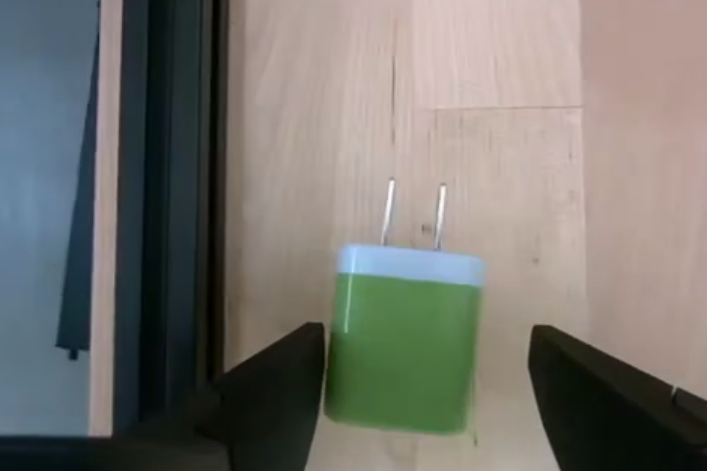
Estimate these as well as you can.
Seen from the camera, the small green plastic plug-in charger near (403, 340) lies at a depth of 10.1 centimeters.
The horizontal and vertical correction to target the small green plastic plug-in charger near (403, 340) is 0.5 centimeters to the left and 0.5 centimeters up.
